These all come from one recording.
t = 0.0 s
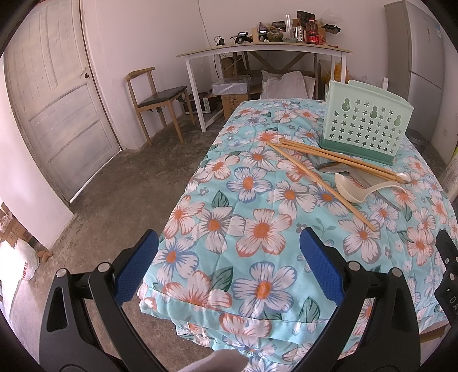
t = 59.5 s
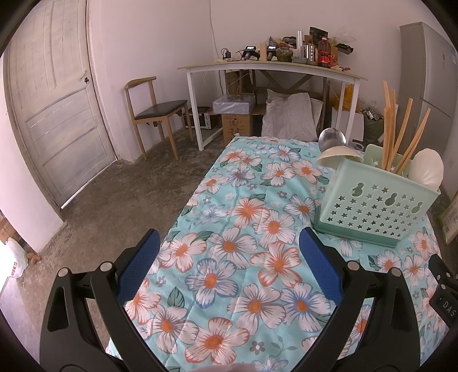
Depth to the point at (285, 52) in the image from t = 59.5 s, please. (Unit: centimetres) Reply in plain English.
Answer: The depth is 96 cm.
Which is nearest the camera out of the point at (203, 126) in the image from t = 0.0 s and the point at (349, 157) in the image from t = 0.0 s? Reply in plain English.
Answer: The nearer one is the point at (349, 157) in the image from t = 0.0 s.
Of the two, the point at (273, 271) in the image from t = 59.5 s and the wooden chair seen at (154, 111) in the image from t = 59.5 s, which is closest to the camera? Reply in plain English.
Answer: The point at (273, 271) in the image from t = 59.5 s is the nearer one.
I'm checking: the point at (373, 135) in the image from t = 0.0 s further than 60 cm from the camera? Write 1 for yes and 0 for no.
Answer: 0
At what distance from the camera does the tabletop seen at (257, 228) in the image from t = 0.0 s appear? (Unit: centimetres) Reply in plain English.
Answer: About 21 cm.
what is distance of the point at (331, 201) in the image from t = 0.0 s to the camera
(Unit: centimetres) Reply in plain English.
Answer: Roughly 22 cm from the viewpoint.
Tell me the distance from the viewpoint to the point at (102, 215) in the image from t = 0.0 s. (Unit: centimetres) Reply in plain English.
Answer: Somewhere near 93 cm.
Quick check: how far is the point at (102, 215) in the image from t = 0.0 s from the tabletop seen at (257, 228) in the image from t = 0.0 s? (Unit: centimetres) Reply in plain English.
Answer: Close to 115 cm.
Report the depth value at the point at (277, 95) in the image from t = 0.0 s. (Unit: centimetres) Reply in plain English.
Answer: It's 139 cm away.
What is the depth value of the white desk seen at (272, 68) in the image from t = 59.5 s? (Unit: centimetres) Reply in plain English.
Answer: Looks like 84 cm.
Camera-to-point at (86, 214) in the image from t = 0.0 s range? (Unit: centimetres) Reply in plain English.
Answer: The point at (86, 214) in the image from t = 0.0 s sits about 95 cm away.
